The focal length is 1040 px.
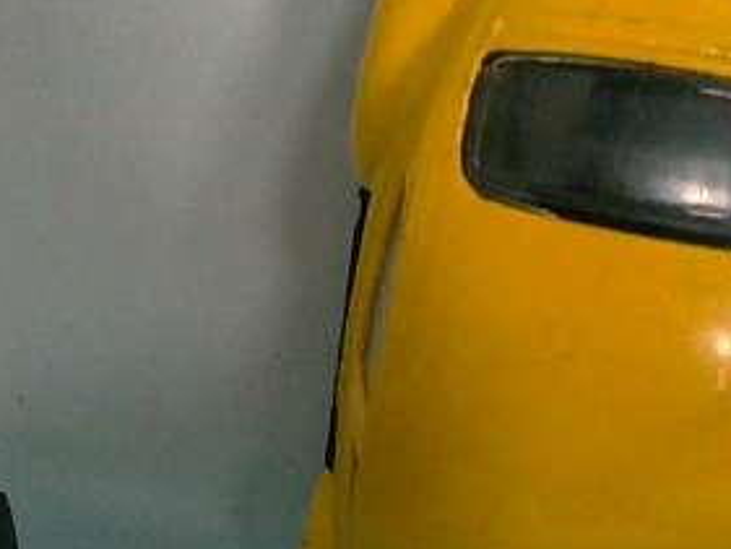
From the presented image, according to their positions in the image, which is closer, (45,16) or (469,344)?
(469,344)

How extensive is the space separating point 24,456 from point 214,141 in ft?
0.171

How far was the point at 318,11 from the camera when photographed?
0.326 ft

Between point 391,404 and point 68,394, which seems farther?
point 68,394

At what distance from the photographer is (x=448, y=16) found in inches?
3.16

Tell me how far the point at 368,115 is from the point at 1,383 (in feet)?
0.219

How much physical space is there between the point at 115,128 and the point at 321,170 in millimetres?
22

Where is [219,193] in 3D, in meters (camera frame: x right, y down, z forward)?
(-0.016, -0.009, 0.110)

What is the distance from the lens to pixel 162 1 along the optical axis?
0.331ft

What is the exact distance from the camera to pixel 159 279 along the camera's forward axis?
0.380 ft

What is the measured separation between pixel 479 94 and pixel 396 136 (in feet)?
0.038

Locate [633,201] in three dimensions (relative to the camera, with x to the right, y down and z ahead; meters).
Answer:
(0.018, -0.005, 0.072)

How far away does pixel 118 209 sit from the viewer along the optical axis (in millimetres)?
113

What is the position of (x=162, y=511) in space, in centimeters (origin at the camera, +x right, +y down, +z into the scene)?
(-2.6, 3.0, 13.2)

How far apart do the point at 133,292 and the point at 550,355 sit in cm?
5.9

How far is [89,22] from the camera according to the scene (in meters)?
0.103

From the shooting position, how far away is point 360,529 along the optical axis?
0.084 m

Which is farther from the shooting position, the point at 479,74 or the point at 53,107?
the point at 53,107

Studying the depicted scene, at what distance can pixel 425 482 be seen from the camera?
7.8 cm

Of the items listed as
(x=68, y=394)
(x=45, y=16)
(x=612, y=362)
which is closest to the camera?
(x=612, y=362)

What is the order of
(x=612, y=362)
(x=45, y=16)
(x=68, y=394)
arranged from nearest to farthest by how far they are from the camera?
(x=612, y=362) < (x=45, y=16) < (x=68, y=394)

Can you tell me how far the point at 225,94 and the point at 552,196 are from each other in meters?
0.044

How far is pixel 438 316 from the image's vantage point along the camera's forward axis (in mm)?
74
